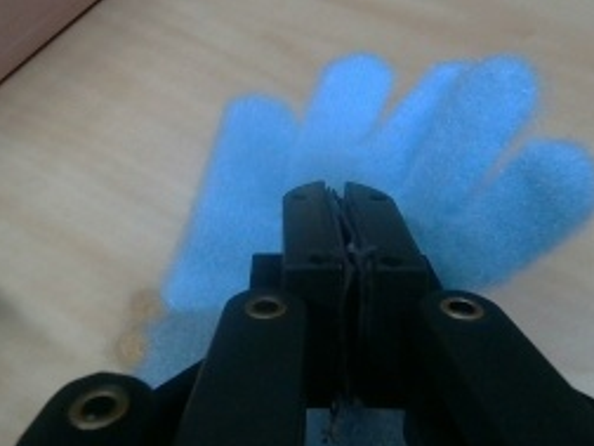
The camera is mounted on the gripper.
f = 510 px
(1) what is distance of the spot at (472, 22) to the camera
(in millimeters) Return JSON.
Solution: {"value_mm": 270}
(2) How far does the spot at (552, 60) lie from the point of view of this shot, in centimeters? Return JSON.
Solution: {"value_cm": 25.4}
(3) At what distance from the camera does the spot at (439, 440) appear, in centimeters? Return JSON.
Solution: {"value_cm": 6.5}
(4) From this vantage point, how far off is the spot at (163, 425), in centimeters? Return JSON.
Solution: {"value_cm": 5.9}
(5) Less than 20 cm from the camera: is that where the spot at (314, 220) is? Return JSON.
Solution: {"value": true}
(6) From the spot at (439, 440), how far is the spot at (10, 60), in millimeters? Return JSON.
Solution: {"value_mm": 278}
